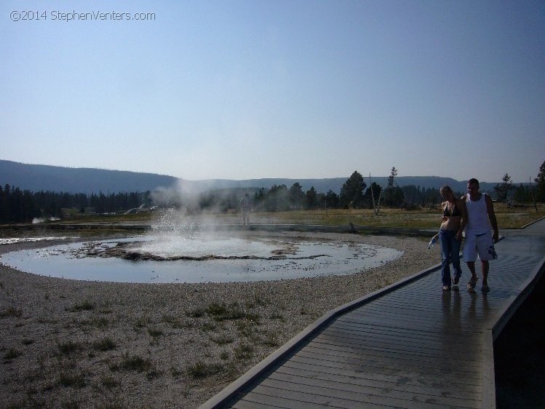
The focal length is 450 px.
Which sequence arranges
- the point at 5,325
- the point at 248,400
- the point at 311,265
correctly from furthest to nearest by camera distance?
the point at 311,265 → the point at 5,325 → the point at 248,400

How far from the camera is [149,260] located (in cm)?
1718

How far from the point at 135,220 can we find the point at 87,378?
3908 centimetres

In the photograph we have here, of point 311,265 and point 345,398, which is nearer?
point 345,398

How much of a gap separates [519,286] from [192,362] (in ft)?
18.1

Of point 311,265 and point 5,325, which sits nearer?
point 5,325

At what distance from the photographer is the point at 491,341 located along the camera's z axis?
4.69 metres

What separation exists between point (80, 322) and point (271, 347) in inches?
146

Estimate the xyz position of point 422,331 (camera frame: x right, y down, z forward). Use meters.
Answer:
(1.72, 1.46, 5.22)

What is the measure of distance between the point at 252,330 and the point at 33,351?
3.08 m

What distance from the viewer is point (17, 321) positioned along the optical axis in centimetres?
802

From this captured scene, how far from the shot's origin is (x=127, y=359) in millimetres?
5681

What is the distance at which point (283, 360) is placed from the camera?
4418mm

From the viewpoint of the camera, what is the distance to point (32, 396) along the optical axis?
4.82 metres

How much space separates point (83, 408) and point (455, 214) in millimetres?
5725

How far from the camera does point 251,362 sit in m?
5.49

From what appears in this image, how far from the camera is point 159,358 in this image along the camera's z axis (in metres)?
5.84

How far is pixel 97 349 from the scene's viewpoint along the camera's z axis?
626 cm

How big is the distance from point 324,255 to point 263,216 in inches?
1096

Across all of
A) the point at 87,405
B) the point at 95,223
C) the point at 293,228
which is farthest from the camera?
the point at 95,223

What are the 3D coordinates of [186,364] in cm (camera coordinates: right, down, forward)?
(-105, 196, 555)

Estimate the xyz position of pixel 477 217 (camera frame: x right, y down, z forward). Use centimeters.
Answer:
(313, 20, 692)

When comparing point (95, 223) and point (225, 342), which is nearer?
point (225, 342)
